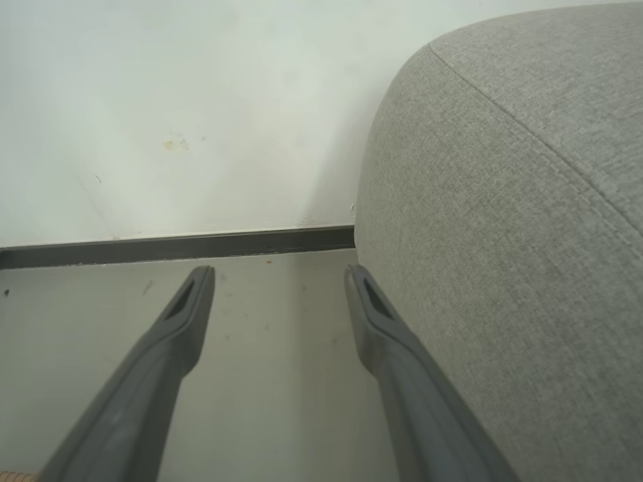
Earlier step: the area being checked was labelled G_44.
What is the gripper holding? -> Nothing, it's empty.
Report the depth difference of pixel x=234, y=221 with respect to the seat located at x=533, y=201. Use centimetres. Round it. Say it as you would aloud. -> Thirty-seven centimetres
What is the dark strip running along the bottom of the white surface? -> It looks like a baseboard along the bottom of a wall.
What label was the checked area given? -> The checked area was labelled G_44.
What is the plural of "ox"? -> The plural of "ox" is "oxen".
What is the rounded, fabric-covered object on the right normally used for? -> It looks like a piece of upholstered furniture, normally used for sitting on.
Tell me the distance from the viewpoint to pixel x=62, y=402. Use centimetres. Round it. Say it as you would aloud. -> Thirty-seven centimetres
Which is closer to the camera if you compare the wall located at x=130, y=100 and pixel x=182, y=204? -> The wall located at x=130, y=100
